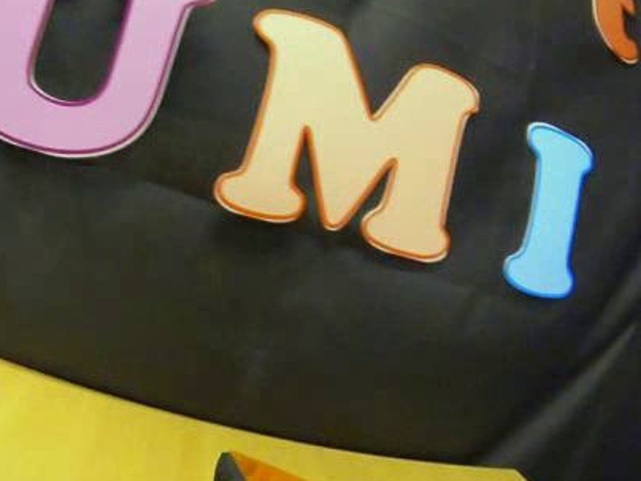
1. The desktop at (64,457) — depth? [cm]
43.4cm
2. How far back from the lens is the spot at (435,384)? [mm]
745mm
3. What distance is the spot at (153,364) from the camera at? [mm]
634mm
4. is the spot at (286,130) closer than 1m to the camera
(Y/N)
Y
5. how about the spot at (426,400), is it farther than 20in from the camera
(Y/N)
Y
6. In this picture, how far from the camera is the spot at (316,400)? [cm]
70.6cm
